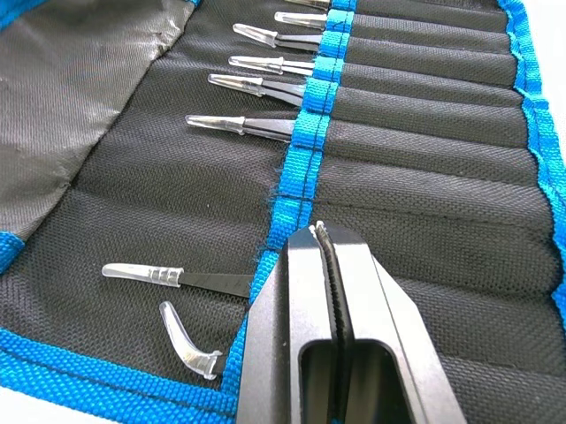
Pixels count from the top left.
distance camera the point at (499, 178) 0.113m
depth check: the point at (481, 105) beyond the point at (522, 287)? yes
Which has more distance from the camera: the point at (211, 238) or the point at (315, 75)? the point at (315, 75)
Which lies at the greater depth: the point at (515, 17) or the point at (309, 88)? the point at (515, 17)
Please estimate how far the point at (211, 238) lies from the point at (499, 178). 0.095m
